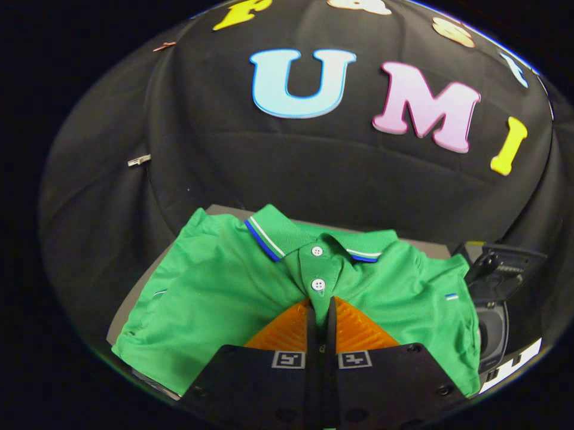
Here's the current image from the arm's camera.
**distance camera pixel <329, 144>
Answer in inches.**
22.4 in.

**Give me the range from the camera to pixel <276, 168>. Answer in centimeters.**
66.0 cm.

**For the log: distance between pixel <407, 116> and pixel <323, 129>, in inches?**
10.7 in.

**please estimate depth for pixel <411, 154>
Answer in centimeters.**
50.9 cm.

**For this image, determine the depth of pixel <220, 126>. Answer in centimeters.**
60.8 cm.

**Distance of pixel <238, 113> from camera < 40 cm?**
No.

